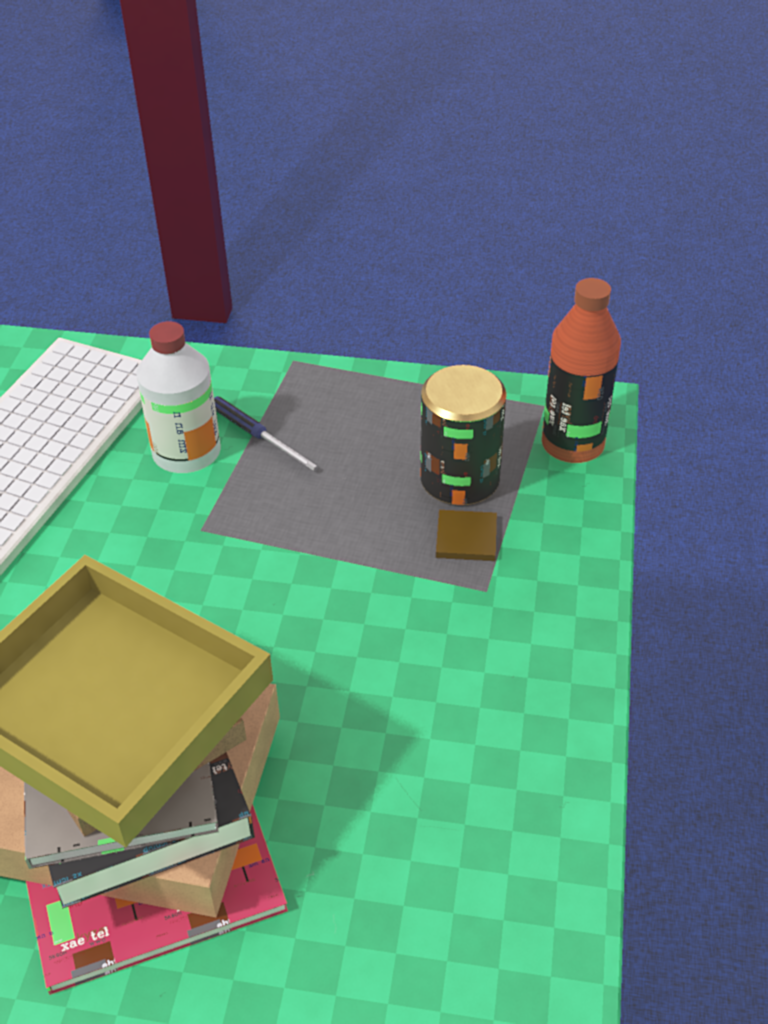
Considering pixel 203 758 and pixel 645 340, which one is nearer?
pixel 203 758

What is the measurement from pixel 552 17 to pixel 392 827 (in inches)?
130.07

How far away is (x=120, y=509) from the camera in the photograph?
44.99 inches

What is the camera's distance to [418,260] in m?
2.84

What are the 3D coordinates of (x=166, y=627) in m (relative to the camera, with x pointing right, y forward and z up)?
(-0.154, 0.883, -0.082)

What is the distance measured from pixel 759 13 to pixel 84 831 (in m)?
3.61

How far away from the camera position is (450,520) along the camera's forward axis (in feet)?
3.67

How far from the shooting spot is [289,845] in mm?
903

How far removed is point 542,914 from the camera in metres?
0.86

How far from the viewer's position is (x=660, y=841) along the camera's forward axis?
5.952 feet

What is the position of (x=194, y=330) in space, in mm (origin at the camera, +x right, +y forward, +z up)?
(-405, 2669, 388)

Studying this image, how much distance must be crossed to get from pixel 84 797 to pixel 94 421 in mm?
524

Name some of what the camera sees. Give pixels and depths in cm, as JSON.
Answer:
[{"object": "can", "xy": [462, 434], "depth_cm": 107.4}]

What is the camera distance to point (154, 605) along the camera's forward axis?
87.2 centimetres

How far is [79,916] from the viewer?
2.803 feet

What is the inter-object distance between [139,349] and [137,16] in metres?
1.17

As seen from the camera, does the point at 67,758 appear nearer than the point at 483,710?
Yes
